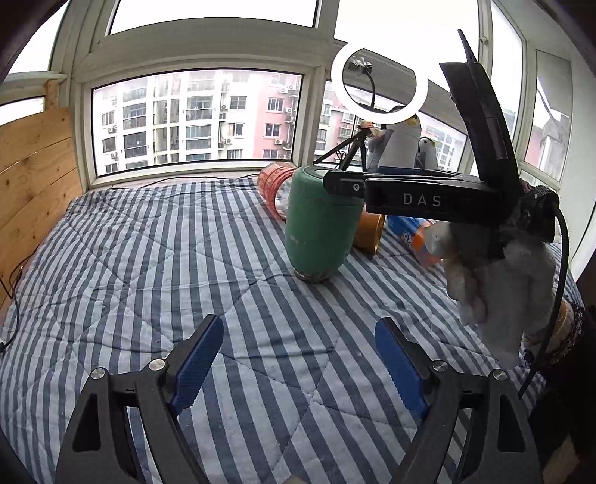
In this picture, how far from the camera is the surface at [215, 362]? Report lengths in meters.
0.159 m
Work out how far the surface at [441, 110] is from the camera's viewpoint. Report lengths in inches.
27.4 in
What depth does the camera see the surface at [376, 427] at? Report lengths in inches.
4.9 in
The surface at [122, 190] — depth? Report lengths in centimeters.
39.9 cm
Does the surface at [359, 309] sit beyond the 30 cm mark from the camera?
no
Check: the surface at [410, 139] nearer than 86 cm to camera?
yes
